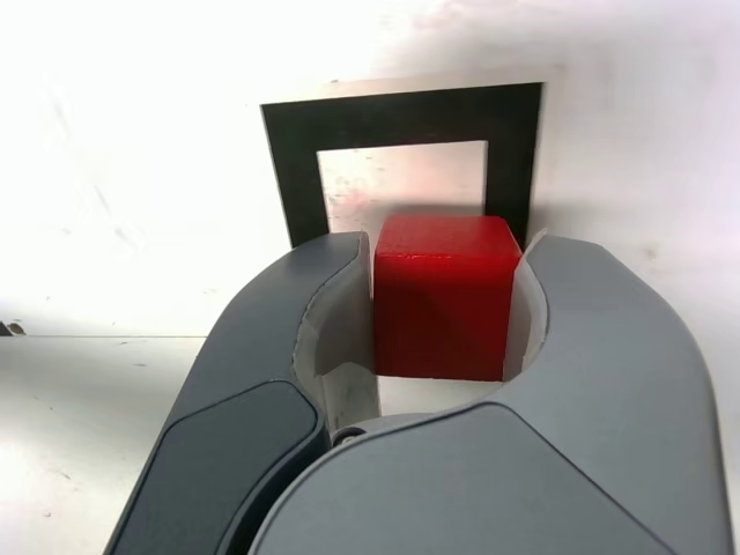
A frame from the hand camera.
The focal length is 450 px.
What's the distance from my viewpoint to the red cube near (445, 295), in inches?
4.6

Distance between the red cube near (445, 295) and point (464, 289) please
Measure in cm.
0.5

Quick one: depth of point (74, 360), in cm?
25.2

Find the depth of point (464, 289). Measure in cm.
11.6

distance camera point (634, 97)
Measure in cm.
14.6

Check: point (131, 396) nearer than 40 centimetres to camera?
yep

